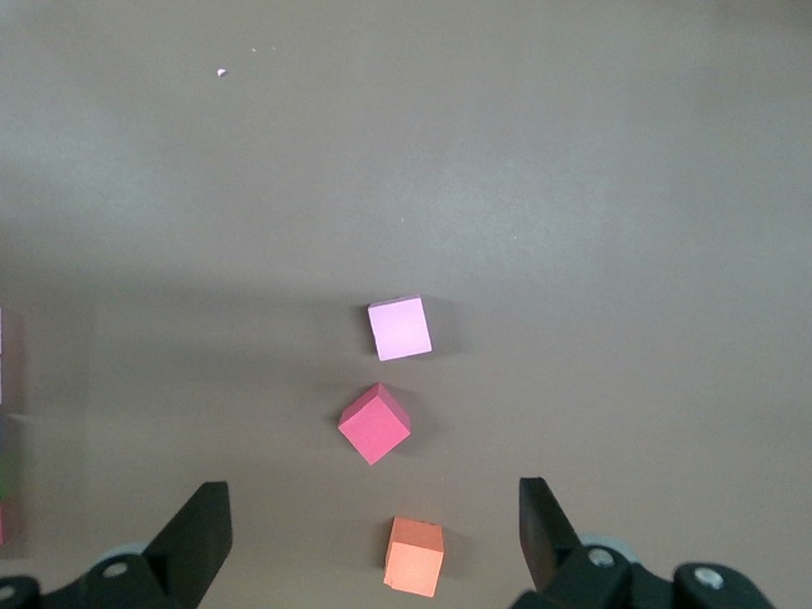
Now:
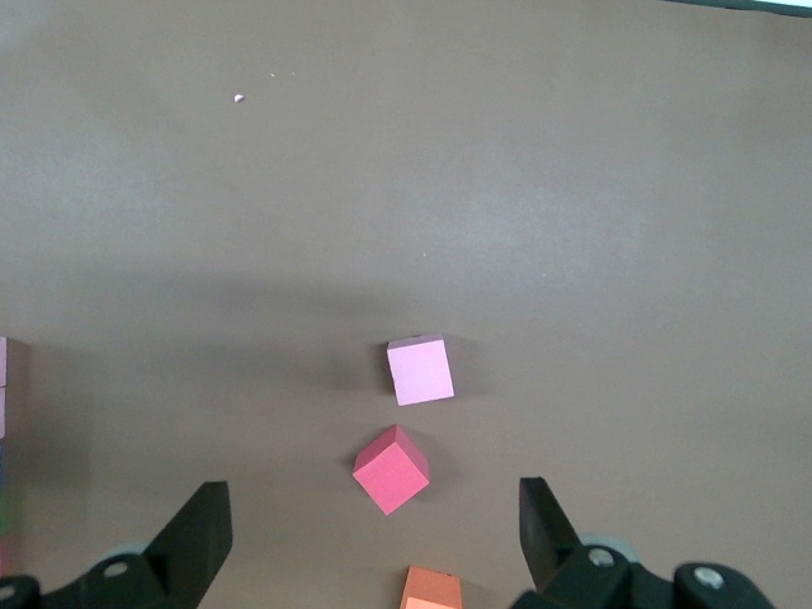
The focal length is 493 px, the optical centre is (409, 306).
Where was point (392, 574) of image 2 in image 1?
[378, 523]
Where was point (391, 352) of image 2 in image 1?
[372, 310]
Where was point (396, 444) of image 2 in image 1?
[379, 398]
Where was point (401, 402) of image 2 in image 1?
[382, 358]
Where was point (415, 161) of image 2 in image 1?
[392, 131]
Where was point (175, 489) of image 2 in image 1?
[169, 449]
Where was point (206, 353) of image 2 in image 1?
[196, 318]
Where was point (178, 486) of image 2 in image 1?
[172, 446]
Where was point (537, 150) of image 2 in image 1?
[506, 119]
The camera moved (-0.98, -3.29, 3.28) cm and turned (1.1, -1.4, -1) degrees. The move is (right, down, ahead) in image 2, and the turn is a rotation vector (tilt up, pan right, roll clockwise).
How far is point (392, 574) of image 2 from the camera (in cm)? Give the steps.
Match in image 1: (378, 523)
Lens distortion: small
Without the rotation = (378, 523) rotated by (-1.1, 1.4, 1) degrees = (386, 534)
Parallax in y = 534 − 574 = -40 px
Pixels from centre = 534 − 306 = 228 px
Depth = (focal length × move down − pixels from centre × move ahead) ÷ parallax = (493 × (-3.29) − 228 × 3.28) ÷ (-40) = (-1621.97 − 747.84) ÷ (-40) = -2369.81 ÷ (-40) = 59.2 cm
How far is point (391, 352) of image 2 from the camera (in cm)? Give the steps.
Match in image 1: (372, 310)
Lens distortion: small
Without the rotation = (372, 310) rotated by (-1.1, 1.4, 1) degrees = (384, 319)
Parallax in y = 319 − 352 = -33 px
Pixels from centre = 319 − 306 = 13 px
Depth = (focal length × move down − pixels from centre × move ahead) ÷ parallax = (493 × (-3.29) − 13 × 3.28) ÷ (-33) = (-1621.97 − 42.64) ÷ (-33) = -1664.61 ÷ (-33) = 50.4 cm
